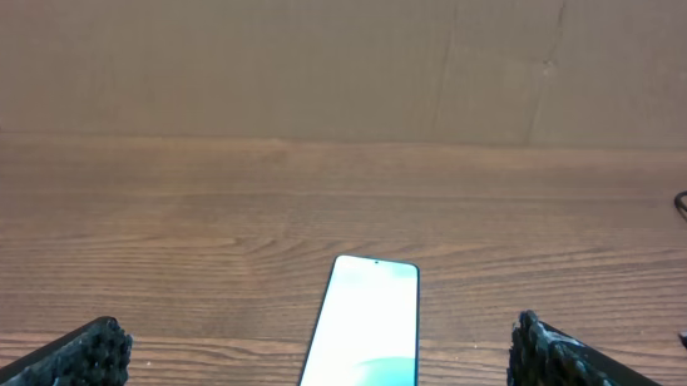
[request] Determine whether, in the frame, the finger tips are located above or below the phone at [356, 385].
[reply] above
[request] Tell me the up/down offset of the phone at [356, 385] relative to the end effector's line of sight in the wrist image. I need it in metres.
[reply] down: 0.151 m
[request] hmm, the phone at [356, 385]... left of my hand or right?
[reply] right
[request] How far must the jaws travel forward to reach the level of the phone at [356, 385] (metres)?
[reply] 0.108 m
